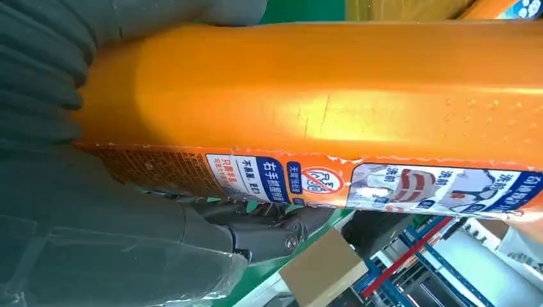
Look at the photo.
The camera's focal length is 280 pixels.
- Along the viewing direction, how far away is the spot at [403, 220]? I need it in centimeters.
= 83.4
